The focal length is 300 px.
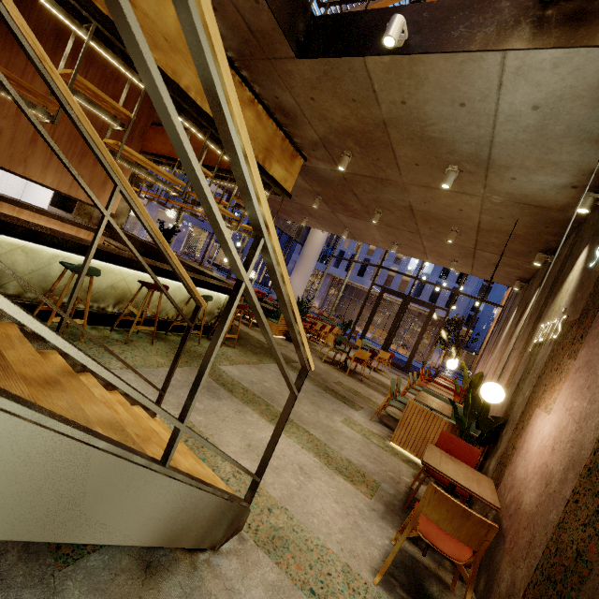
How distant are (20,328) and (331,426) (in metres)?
4.04

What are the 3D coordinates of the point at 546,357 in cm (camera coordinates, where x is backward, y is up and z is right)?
(-351, -69, 289)

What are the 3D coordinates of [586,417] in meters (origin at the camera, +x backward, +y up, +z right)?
(-1.98, -0.78, 1.90)

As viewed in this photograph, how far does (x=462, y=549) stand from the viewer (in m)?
2.22

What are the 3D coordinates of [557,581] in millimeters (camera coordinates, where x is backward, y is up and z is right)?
(-1533, -1445, 1320)

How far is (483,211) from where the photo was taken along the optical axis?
5926 mm

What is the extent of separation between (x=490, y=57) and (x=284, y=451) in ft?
15.2

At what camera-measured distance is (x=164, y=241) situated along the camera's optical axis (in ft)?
7.10

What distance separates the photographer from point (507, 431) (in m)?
3.71

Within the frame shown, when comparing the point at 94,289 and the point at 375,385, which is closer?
the point at 94,289

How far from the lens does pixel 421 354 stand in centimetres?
3612

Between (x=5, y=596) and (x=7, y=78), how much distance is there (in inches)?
173

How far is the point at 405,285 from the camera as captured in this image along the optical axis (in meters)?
46.6

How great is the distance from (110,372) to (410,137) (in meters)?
5.20

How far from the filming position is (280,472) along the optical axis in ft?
9.82

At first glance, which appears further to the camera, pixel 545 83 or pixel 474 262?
pixel 474 262

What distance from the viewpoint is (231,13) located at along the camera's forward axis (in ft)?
12.4

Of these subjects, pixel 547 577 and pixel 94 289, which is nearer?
pixel 547 577

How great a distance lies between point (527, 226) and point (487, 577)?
578cm

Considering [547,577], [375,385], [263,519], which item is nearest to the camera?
[547,577]

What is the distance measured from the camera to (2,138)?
4887mm

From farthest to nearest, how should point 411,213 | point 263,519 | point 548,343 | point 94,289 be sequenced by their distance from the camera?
point 411,213
point 94,289
point 548,343
point 263,519

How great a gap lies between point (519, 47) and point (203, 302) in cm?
374
